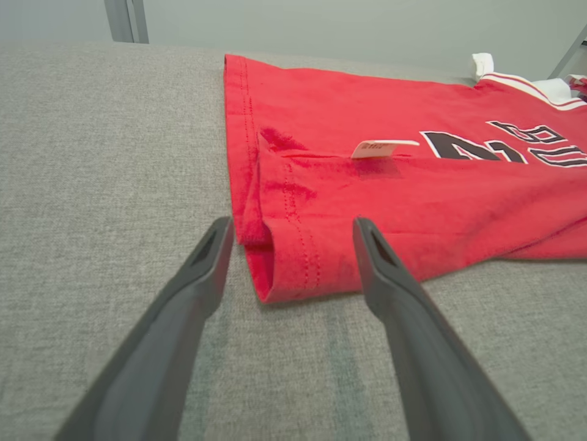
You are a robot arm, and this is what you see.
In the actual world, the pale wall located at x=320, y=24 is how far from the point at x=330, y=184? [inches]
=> about 21.2 inches
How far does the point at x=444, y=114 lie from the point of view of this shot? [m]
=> about 0.245 meters
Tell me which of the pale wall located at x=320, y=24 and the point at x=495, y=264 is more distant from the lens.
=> the pale wall located at x=320, y=24
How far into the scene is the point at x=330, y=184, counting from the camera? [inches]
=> about 5.9 inches
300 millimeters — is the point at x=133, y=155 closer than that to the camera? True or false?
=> true
